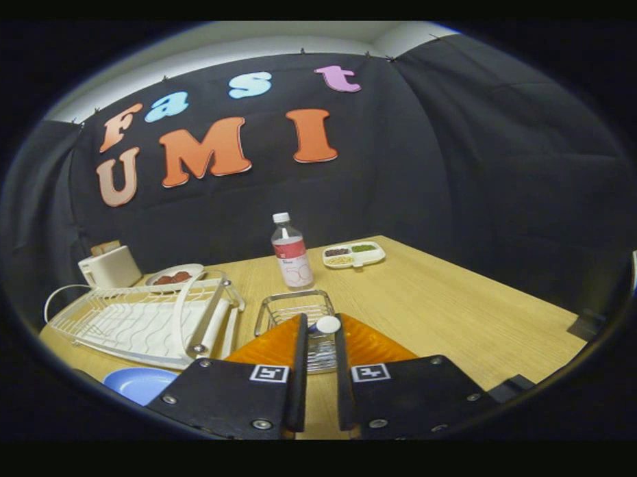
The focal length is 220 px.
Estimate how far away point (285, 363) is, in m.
0.087
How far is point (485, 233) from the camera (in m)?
0.697
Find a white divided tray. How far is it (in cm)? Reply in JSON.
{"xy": [355, 259], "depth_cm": 55.7}
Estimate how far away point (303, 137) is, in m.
0.715
